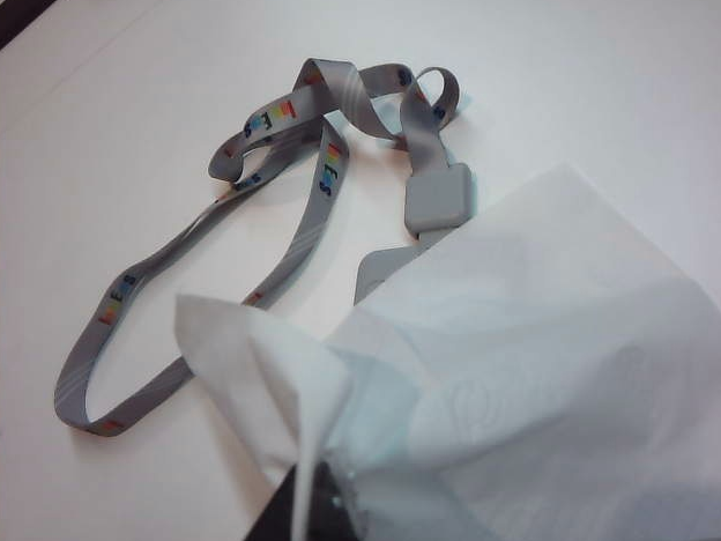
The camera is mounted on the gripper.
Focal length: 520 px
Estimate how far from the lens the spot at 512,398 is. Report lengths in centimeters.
16.1 centimeters

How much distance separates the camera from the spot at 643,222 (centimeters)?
18.0 centimeters

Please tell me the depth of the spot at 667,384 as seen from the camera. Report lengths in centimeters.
15.2 centimeters

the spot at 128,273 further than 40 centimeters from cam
no

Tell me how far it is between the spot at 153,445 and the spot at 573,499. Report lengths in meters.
0.163 meters

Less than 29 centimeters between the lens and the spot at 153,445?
yes

